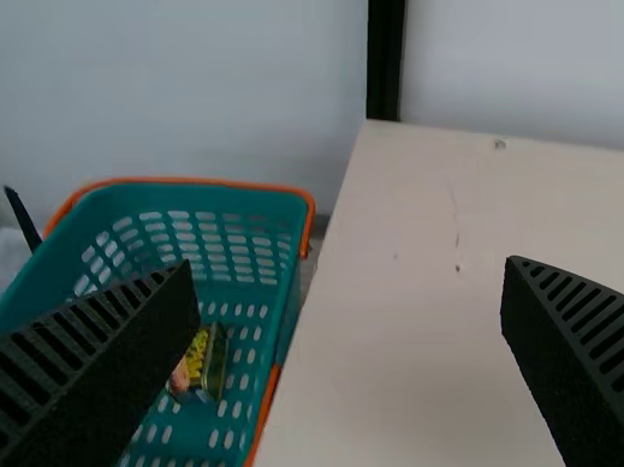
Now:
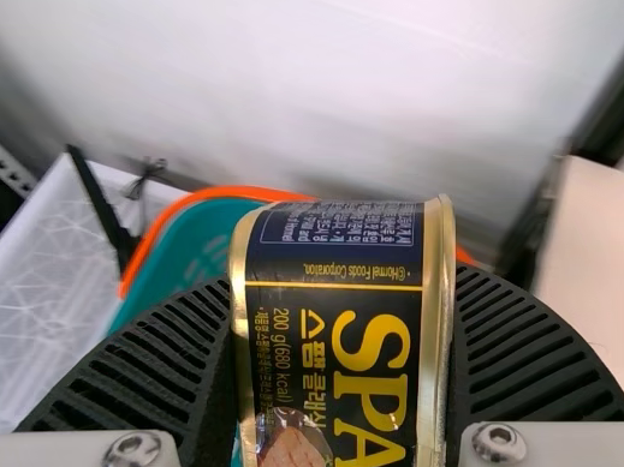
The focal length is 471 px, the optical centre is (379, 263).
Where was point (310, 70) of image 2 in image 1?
[186, 110]
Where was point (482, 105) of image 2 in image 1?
[306, 108]
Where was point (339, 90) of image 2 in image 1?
[210, 122]
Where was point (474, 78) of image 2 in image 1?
[293, 88]
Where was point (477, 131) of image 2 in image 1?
[311, 131]
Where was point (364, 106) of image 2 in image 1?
[230, 131]
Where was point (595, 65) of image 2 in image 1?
[360, 59]
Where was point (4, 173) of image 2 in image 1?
out of view
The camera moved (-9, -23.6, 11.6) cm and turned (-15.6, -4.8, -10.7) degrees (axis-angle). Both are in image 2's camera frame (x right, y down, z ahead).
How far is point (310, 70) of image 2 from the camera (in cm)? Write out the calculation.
Match in image 1: (186, 110)
Lens distortion: small
Without the rotation = (186, 110) rotated by (15.6, 4.8, 10.7) degrees = (254, -78)
Shift in y = -78 - 70 = -148 px
Pixels from centre = -78 - 263 = -341 px
Depth = (focal length * move down - pixels from centre * move ahead) / shift = (471 * (-23.6) - (-341) * 11.6) / (-148) = (-11115.6 - (-3955.6)) / (-148) = -7160 / (-148) = 48.4 cm
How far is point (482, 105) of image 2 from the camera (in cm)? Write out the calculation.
Match in image 1: (306, 108)
Lens distortion: small
Without the rotation = (306, 108) rotated by (15.6, 4.8, 10.7) degrees = (386, -59)
Shift in y = -59 - 105 = -164 px
Pixels from centre = -59 - 263 = -322 px
Depth = (focal length * move down - pixels from centre * move ahead) / shift = (471 * (-23.6) - (-322) * 11.6) / (-164) = (-11115.6 - (-3735.2)) / (-164) = -7380.4 / (-164) = 45.0 cm
